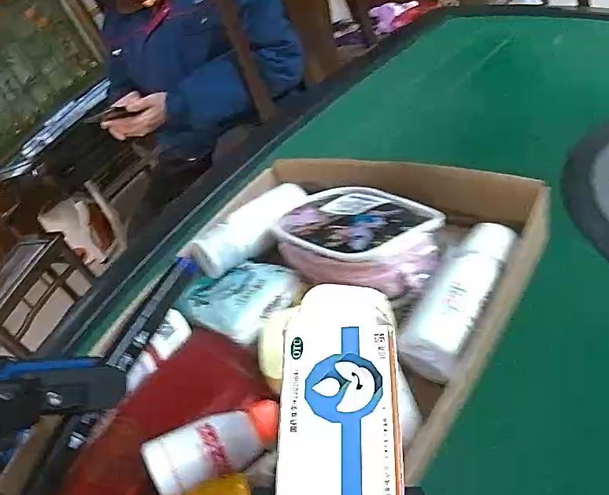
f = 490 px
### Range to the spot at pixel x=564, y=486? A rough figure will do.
6 inches

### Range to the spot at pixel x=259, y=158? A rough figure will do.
19 inches

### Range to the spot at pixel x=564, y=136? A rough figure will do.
13 inches

